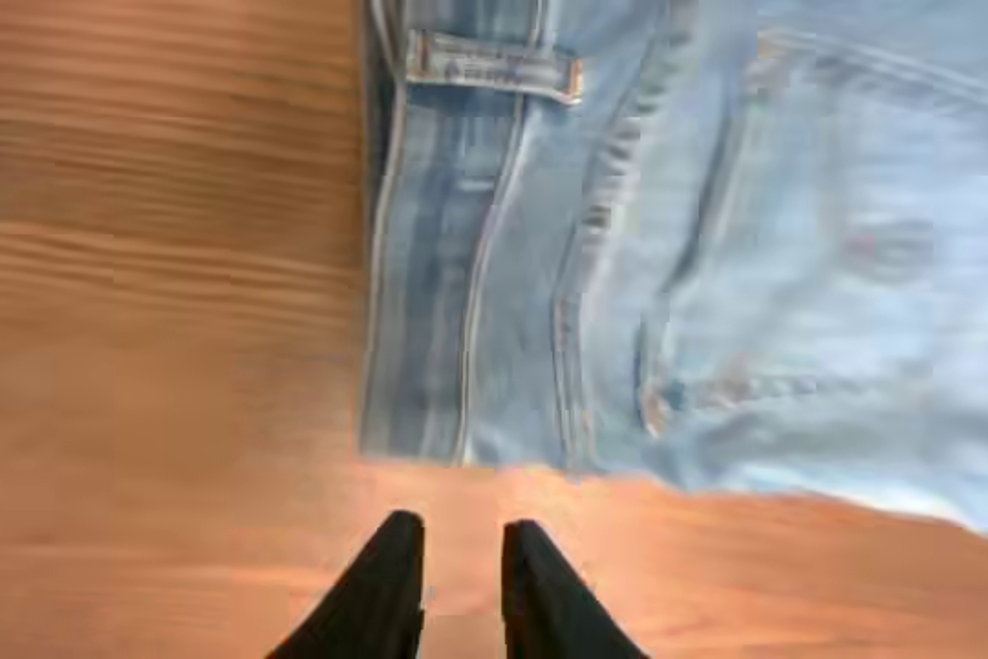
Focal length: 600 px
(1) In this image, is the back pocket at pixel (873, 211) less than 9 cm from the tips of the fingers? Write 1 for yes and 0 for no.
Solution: 0
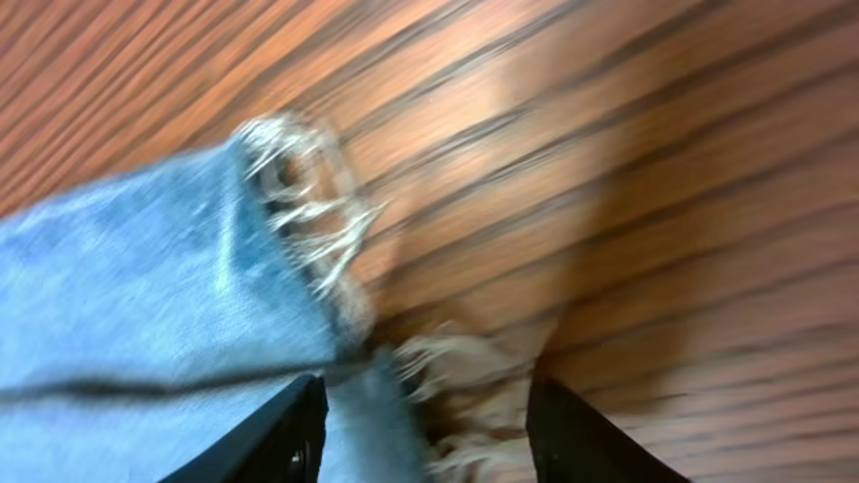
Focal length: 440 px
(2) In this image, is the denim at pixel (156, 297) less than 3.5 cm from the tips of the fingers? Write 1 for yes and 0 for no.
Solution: 0
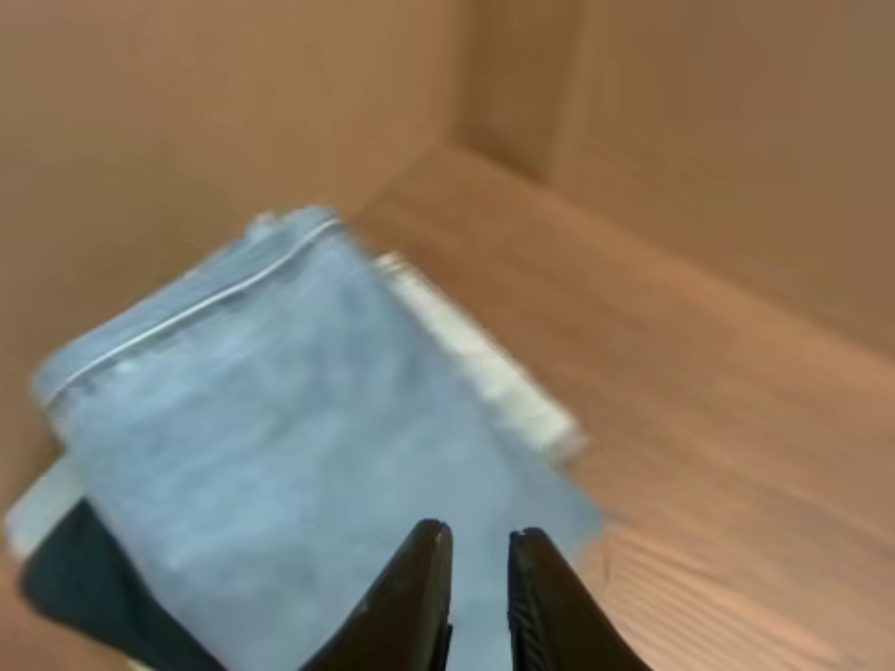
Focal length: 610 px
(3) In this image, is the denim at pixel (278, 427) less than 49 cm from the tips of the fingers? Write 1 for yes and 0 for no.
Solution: 1
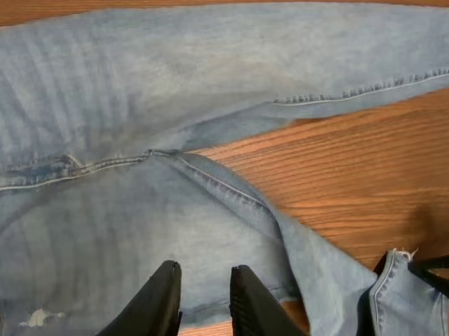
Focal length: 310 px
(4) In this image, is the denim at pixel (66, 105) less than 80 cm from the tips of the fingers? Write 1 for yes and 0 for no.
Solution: 1
